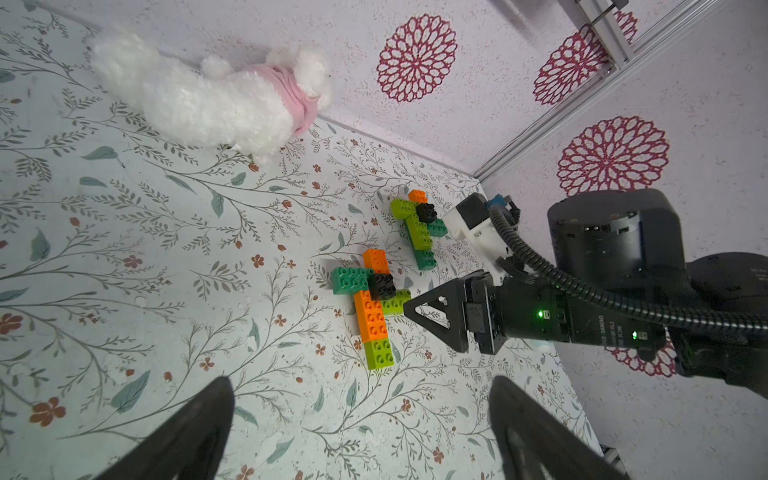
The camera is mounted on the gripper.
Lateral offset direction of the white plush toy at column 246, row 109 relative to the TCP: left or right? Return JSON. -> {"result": "left"}
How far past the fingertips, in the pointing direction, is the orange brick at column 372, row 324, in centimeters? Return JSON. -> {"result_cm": 22.2}
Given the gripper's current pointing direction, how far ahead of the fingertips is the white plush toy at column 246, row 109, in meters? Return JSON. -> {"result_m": 0.291}
